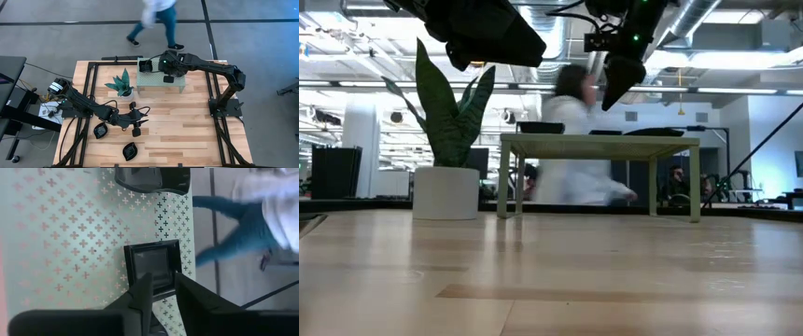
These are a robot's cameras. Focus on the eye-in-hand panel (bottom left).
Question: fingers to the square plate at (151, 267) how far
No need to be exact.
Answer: 0.05 m.

